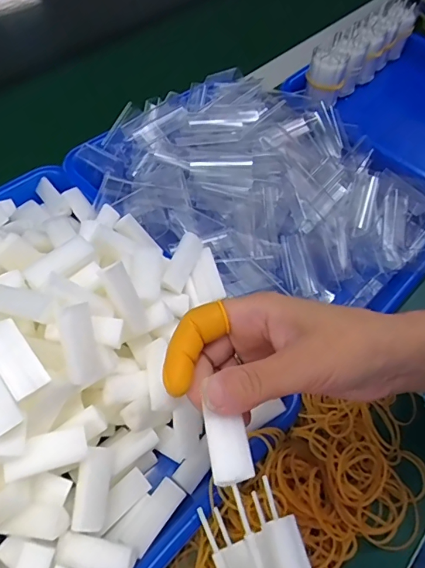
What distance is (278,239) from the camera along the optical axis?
387 millimetres

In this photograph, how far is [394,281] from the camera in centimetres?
42.2

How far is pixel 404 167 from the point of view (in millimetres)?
453

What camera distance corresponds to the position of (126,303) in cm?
29.4

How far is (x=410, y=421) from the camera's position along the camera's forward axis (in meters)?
0.360

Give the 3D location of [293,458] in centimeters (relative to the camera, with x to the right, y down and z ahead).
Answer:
(5.7, 12.1, 31.8)

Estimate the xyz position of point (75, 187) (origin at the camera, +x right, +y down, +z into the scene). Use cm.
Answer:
(-13.1, -9.3, 42.7)

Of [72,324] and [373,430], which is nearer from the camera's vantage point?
[72,324]

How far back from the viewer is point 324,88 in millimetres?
489

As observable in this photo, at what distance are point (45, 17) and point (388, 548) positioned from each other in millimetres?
2284

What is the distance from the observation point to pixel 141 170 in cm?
44.6

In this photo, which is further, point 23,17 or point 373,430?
point 23,17

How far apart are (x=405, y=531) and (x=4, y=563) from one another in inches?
10.35

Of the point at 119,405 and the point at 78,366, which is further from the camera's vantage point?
the point at 119,405

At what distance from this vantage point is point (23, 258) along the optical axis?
1.059 feet

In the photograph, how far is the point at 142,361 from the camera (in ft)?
1.051

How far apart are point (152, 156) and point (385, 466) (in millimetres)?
336

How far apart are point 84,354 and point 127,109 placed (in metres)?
0.291

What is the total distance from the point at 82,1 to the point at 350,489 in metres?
2.334

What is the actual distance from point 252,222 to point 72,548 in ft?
0.866

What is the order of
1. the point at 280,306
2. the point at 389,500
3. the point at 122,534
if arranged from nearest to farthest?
the point at 280,306
the point at 122,534
the point at 389,500

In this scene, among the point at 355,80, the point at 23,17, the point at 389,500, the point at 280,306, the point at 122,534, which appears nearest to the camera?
the point at 280,306

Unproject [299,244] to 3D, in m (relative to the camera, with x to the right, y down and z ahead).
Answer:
(0.076, -0.035, 0.390)
